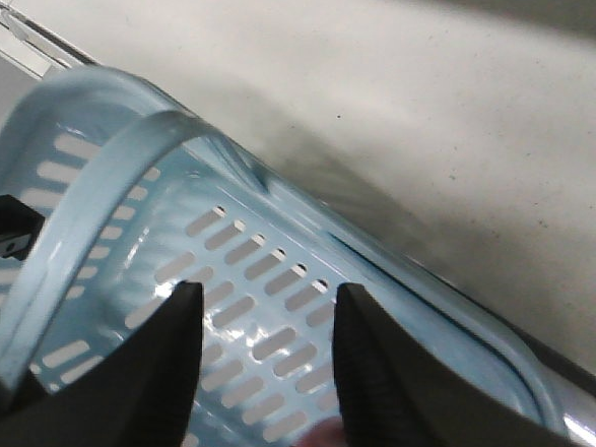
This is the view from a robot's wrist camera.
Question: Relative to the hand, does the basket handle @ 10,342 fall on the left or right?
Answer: Left

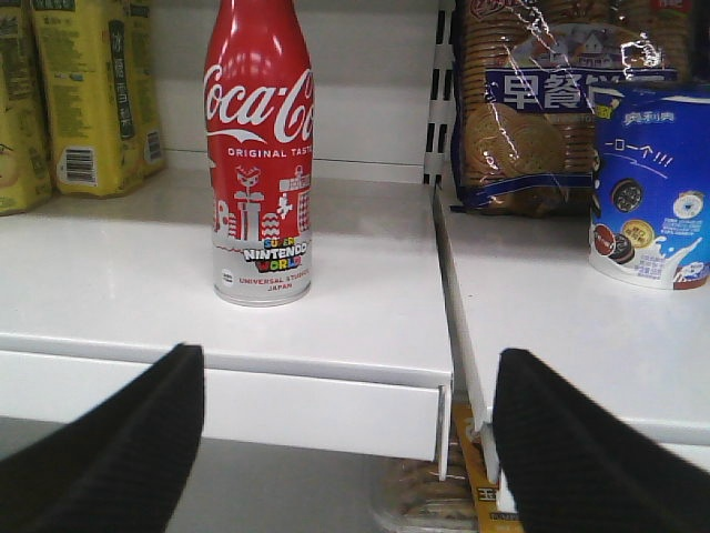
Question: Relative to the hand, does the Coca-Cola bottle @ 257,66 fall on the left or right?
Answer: Left

